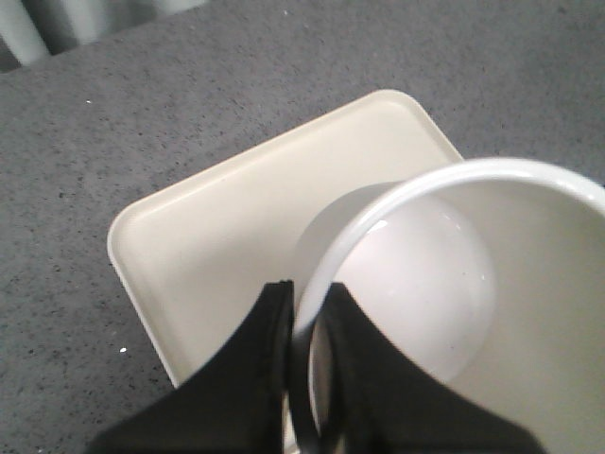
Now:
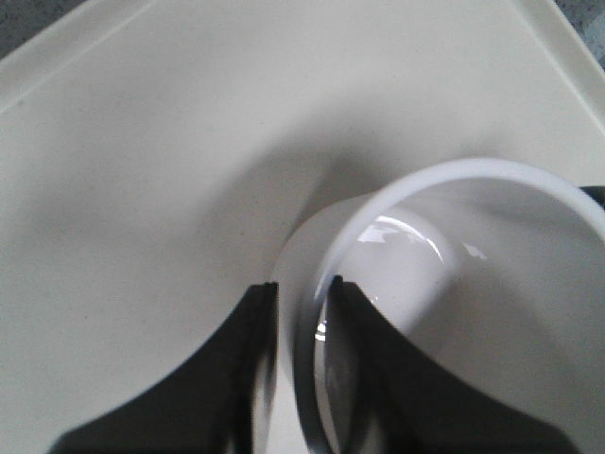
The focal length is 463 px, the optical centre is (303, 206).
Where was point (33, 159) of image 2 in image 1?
[223, 203]
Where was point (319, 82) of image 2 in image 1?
[352, 189]
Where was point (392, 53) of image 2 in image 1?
[389, 181]
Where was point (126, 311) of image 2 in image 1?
[249, 274]
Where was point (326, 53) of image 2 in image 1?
[357, 177]
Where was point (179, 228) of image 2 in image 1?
[279, 242]
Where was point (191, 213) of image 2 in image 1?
[285, 236]
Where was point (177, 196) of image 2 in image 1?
[280, 228]
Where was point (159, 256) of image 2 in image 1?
[268, 253]
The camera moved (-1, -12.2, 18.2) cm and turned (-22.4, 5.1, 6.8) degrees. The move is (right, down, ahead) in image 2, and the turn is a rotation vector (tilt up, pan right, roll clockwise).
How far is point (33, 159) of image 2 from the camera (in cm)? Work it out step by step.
Same point in image 1: (223, 203)
Lens distortion: small
Without the rotation = (223, 203) rotated by (22.4, -5.1, -6.8) degrees = (160, 24)
Shift in y = 24 - 159 = -135 px
Pixels from centre = 24 - 206 = -182 px
Depth = (focal length · move down - pixels from centre · move ahead) / shift = (463 · (-12.2) - (-182) · 18.2) / (-135) = (-5648.6 - (-3312.4)) / (-135) = -2336.2 / (-135) = 17.3 cm
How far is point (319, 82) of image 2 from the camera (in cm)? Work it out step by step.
Same point in image 1: (352, 189)
Lens distortion: small
Without the rotation = (352, 189) rotated by (22.4, -5.1, -6.8) degrees = (299, -8)
Shift in y = -8 - 82 = -90 px
Pixels from centre = -8 - 206 = -214 px
Depth = (focal length · move down - pixels from centre · move ahead) / shift = (463 · (-12.2) - (-214) · 18.2) / (-90) = (-5648.6 - (-3894.8)) / (-90) = -1753.8 / (-90) = 19.5 cm
